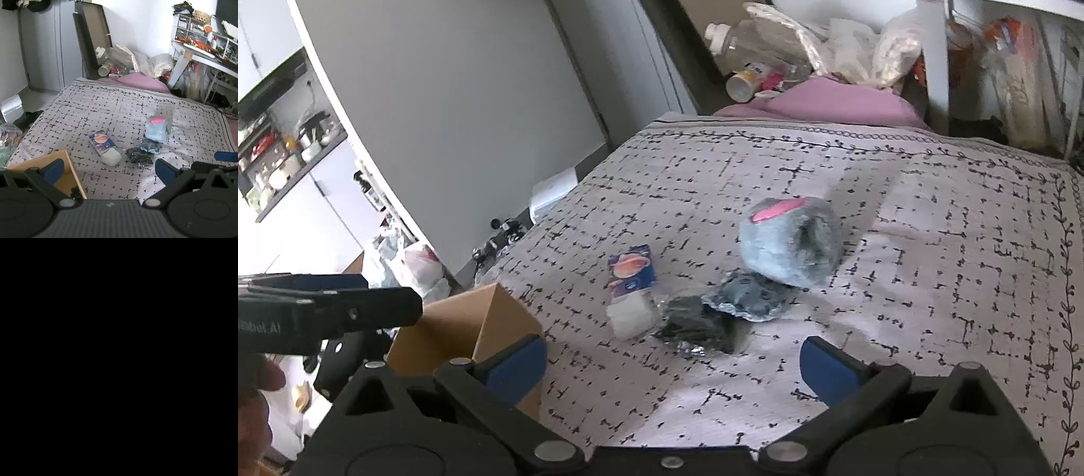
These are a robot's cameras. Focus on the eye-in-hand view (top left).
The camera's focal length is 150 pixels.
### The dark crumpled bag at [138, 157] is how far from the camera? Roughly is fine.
That's 14 inches.

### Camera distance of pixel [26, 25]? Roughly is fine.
39 inches.

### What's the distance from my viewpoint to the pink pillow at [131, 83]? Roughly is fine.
Maybe 29 inches.

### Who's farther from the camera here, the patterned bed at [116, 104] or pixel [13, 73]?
It would be pixel [13, 73].

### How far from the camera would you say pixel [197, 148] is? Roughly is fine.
Close to 17 inches.

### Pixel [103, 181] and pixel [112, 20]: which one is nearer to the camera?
It's pixel [103, 181].

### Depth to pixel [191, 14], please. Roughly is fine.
27 inches or so.

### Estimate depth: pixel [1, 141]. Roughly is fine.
Depth: 33 inches.

